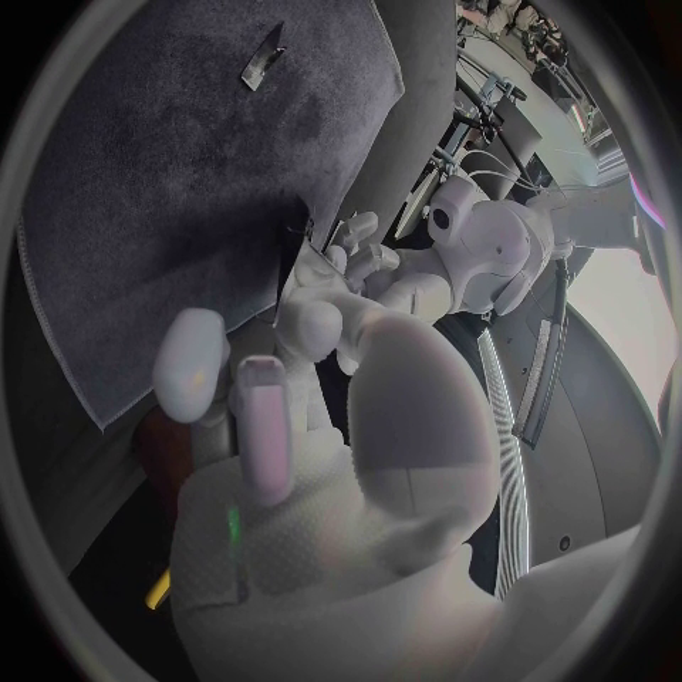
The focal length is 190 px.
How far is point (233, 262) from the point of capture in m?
0.154

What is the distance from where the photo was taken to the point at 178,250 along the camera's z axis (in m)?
0.099

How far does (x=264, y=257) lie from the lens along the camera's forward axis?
0.616ft

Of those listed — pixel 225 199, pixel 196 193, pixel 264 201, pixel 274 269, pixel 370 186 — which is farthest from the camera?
pixel 370 186

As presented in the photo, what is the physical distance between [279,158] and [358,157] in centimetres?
12.9

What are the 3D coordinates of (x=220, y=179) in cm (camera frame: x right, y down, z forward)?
(-7.6, -8.5, 9.6)

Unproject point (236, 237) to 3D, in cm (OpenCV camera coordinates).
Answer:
(-8.4, -6.9, 14.0)

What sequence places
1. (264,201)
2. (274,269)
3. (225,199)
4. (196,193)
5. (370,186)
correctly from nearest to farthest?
1. (196,193)
2. (225,199)
3. (264,201)
4. (274,269)
5. (370,186)

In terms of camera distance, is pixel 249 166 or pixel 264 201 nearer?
pixel 249 166

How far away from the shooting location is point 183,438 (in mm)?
154

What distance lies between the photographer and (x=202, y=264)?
125 millimetres

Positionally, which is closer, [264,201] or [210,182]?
[210,182]

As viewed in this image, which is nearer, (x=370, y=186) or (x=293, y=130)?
(x=293, y=130)

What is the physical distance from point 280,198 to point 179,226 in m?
0.092

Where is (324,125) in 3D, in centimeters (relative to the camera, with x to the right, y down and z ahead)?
(-1.0, -15.4, 13.0)

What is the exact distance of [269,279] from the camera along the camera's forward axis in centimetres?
21.9

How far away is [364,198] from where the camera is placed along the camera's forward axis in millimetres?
300

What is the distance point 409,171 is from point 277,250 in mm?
414

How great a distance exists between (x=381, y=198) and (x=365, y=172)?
135 millimetres

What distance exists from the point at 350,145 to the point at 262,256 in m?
0.141

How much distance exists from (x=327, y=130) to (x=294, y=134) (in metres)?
0.041

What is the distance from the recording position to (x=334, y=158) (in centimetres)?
17.1

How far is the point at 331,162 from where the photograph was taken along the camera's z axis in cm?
17.2
